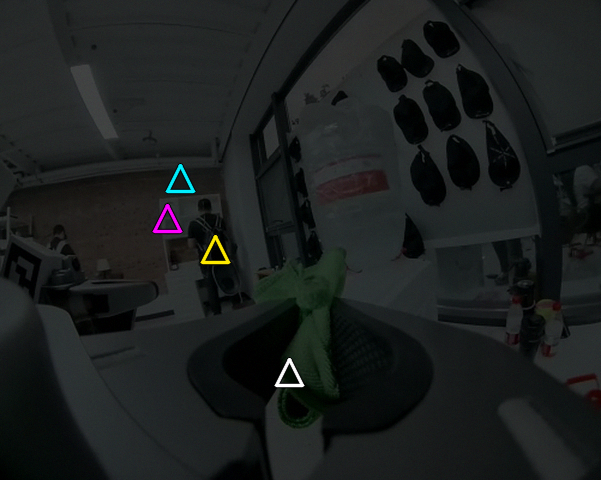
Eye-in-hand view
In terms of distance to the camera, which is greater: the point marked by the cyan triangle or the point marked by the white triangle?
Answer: The point marked by the cyan triangle is the more distant one.
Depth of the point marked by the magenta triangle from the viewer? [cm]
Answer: About 260.9 centimeters from the camera.
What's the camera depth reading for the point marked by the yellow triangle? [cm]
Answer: About 235.2 centimeters.
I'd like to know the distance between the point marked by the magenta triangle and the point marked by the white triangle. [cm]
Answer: My estimate is 336.2 centimeters.
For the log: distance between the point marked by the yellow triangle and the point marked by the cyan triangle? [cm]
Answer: Roughly 175.3 centimeters.
